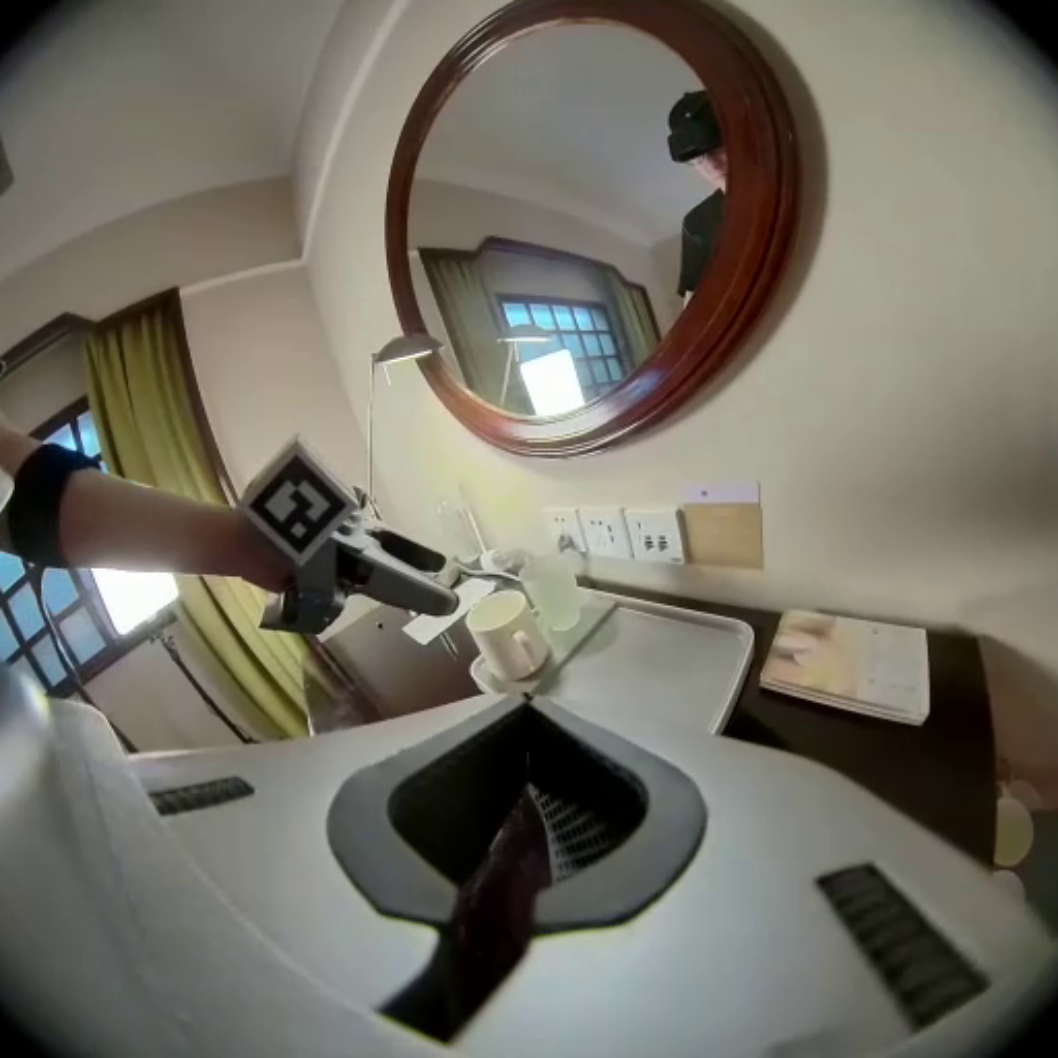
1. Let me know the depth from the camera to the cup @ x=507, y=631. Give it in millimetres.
355 millimetres.
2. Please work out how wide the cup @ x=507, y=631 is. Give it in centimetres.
8.0 centimetres.
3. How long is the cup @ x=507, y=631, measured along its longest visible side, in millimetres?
119 millimetres.
